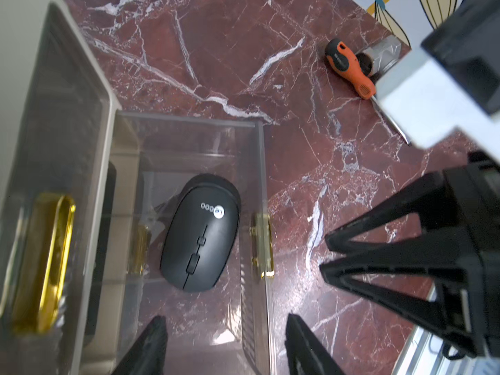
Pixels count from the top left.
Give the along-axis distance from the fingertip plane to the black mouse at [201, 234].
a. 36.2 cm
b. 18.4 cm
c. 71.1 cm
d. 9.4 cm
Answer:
d.
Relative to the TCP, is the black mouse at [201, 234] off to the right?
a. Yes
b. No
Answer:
b.
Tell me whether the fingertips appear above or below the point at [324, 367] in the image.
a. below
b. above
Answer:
b.
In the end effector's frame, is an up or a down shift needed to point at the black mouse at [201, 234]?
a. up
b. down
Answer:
b.
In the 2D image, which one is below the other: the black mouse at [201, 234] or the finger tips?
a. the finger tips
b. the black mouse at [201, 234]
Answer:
a.
